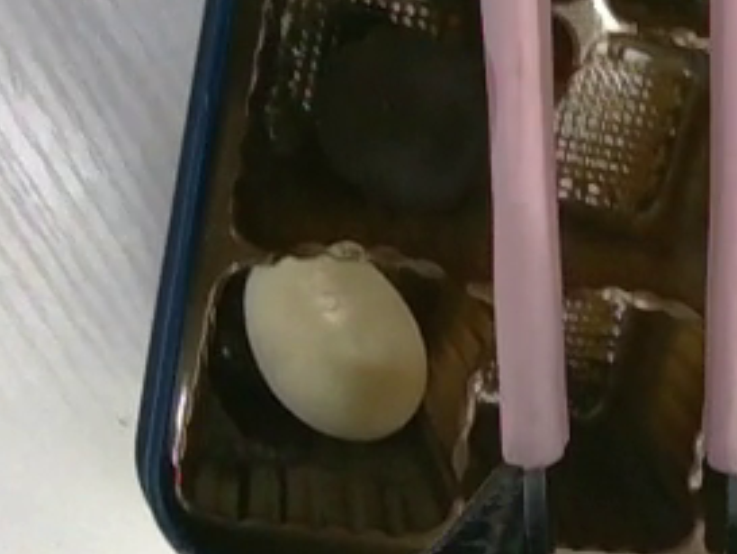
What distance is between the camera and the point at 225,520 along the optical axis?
0.18 metres

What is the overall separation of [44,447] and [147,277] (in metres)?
0.04

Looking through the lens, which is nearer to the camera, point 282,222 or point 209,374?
point 282,222

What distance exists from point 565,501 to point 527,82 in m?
0.11

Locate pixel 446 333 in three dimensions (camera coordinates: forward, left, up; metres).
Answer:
(0.197, -0.013, -0.009)

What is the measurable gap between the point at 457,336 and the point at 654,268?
1.41 inches

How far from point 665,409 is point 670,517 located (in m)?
0.02

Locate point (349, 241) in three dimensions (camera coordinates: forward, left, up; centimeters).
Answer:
(18.1, 0.2, 0.5)

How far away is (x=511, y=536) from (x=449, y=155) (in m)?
0.09

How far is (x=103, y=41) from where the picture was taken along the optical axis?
207mm

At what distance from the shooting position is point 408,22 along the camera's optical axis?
0.20m

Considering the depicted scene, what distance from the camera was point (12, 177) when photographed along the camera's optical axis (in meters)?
0.21

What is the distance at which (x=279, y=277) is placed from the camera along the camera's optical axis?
0.20 metres

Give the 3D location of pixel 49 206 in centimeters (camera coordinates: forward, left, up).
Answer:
(21.6, 5.2, 1.2)

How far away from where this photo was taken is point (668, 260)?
20.0 centimetres

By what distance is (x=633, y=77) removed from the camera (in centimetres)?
20.6

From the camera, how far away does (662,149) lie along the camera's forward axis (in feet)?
0.69

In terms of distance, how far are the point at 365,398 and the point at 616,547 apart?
5.1cm

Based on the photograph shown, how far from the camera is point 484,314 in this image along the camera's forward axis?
181 millimetres
